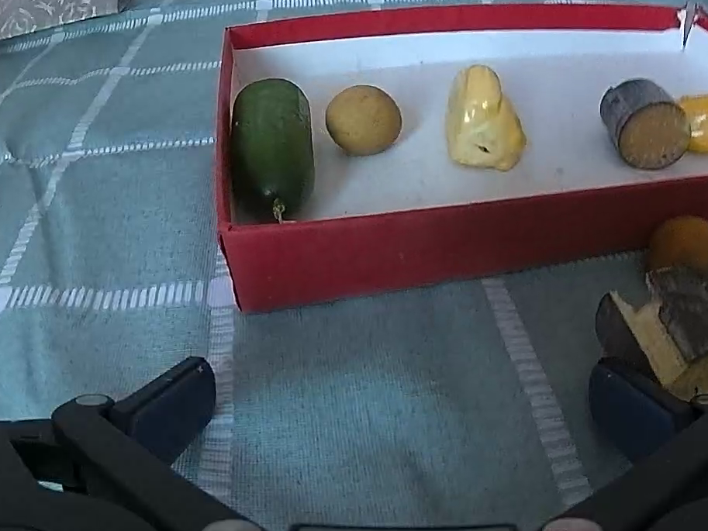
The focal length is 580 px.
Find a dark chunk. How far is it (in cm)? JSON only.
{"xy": [647, 125], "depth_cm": 23.6}
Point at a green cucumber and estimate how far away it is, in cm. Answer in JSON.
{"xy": [272, 148], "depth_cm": 20.0}
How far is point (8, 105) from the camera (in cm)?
30.8
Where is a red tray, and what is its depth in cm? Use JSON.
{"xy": [488, 245], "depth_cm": 18.3}
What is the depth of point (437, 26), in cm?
33.2
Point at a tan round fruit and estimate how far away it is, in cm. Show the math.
Location: (364, 121)
Edge pixels: (333, 142), (394, 99)
Apparent size = √((394 - 333)² + (142 - 99)²) = 75 px
Actual size ≈ 3.1 cm
Depth = focal length × actual size / apparent size = 580 × 3.1 / 75 = 24.0 cm
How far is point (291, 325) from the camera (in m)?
0.176
